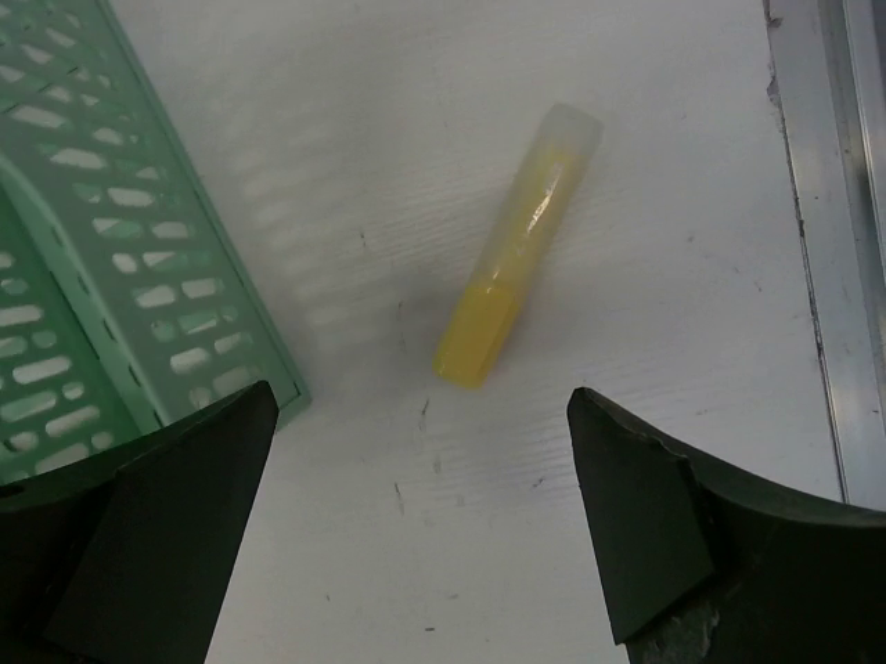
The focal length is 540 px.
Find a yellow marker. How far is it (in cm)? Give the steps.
Pixel: (568, 139)
Edge pixels: (452, 379), (580, 111)
Size in the image = √((580 - 452)² + (379 - 111)²) = 297 px
Actual size ≈ 11.8 cm
Distance from the camera = focal length · actual size / size in the image = 540 · 11.8 / 297 = 21.5 cm
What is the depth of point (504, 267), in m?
0.213
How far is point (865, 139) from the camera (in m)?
0.212
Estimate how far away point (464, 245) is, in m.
0.225
